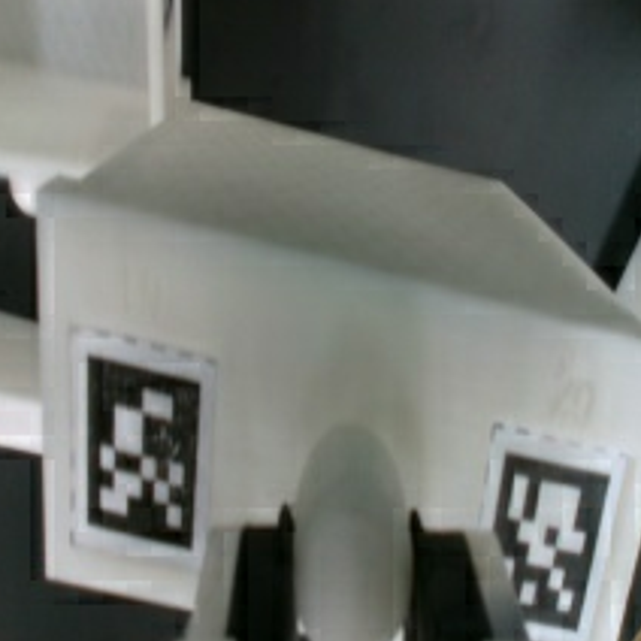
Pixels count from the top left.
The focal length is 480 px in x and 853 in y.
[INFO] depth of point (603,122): 9.0 in
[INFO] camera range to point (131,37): 7.5 in
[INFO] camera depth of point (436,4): 7.9 in
